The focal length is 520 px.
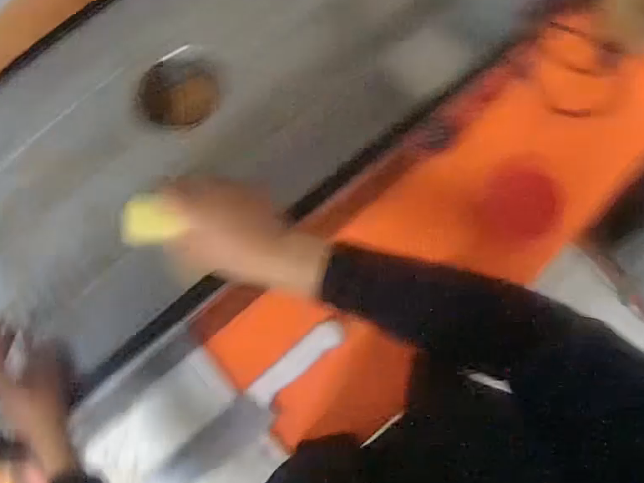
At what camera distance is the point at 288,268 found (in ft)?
1.697

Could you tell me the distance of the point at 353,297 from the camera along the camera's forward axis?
40.7cm

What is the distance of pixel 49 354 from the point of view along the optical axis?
49.1cm

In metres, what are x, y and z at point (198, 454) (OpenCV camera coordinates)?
(-0.158, 0.266, 0.587)

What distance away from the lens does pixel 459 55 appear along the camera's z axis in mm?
641

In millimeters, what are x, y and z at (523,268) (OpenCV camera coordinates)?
(273, 42, 664)

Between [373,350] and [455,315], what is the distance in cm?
25.2

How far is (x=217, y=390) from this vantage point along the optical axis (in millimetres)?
600

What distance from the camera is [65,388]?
0.483 m

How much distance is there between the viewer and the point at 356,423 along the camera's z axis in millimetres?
603

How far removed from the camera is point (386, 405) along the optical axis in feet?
1.986

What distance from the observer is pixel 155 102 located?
587 millimetres

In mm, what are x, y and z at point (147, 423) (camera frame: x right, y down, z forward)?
(-220, 230, 589)
